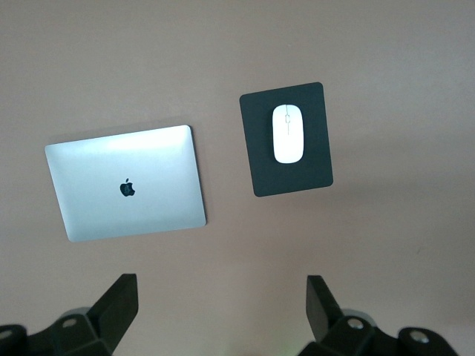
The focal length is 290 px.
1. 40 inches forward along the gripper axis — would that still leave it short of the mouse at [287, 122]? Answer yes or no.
No
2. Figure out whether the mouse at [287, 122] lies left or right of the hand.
Right
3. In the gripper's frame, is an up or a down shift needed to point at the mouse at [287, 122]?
Up
